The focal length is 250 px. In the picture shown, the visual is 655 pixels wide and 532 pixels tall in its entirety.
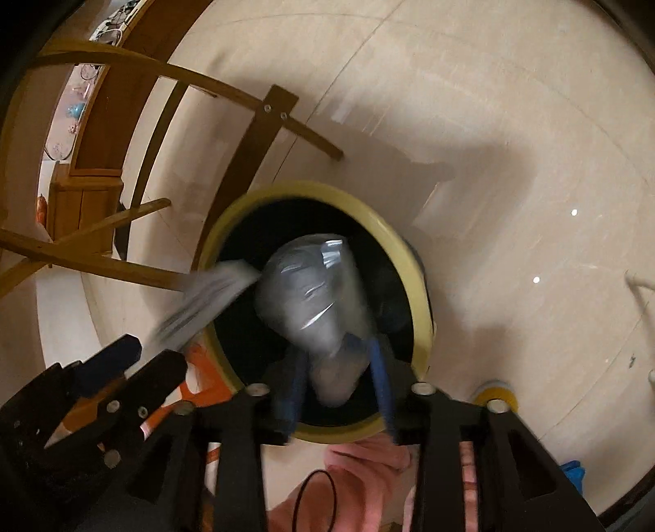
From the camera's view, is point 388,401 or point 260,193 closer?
point 388,401

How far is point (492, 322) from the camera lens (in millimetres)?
363

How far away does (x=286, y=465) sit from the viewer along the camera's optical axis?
2.080 ft

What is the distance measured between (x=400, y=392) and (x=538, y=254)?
392 mm

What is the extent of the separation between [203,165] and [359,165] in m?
0.505

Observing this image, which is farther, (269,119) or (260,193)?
(269,119)

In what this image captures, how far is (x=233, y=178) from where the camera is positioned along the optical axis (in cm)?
34.4

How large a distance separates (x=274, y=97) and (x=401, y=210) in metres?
0.277

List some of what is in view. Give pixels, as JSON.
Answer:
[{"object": "clear plastic cup", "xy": [315, 294]}]

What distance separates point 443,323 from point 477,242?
0.146 metres

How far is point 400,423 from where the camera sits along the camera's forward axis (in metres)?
0.065

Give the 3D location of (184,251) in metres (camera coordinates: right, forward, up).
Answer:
(-0.484, 0.690, 0.092)

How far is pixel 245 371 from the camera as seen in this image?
267 mm

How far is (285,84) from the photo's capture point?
45.8 centimetres

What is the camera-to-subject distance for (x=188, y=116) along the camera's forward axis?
647 millimetres

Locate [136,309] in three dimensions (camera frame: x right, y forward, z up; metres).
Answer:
(-1.022, 0.969, -0.147)

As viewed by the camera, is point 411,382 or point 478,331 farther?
point 478,331

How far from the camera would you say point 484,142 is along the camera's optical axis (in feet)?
1.049
